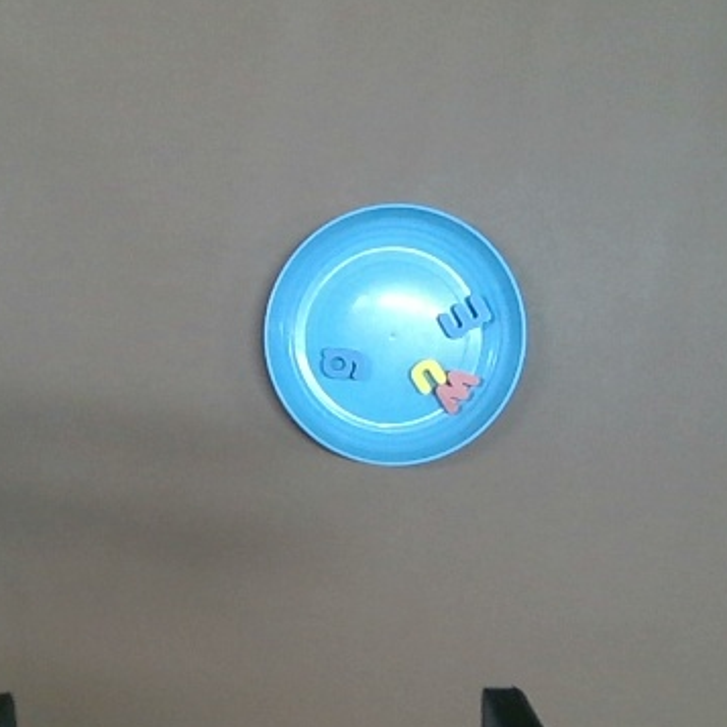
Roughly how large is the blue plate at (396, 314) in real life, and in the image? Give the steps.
True size ≈ 19.7 cm
Opposite edges: (395, 204), (395, 465)
Size in the image = 465 - 204 = 261 px
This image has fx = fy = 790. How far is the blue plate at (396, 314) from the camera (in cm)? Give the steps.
Depth = focal length * true size / size in the image = 790 * 19.7 / 261 = 59.6 cm
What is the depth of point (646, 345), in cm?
61.4
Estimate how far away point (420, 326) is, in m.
0.613
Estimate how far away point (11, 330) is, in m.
0.630
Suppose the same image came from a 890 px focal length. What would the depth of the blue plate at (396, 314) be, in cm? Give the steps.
Depth = focal length * true size / size in the image = 890 * 19.7 / 261 = 67.2 cm
